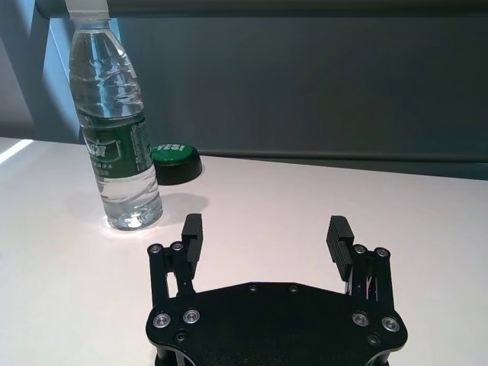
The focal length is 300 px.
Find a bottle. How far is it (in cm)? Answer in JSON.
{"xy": [105, 91], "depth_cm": 25.9}
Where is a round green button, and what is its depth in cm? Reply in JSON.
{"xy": [168, 154], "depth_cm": 42.7}
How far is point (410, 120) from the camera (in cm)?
95.4
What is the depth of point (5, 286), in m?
0.266
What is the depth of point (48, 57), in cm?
65.5
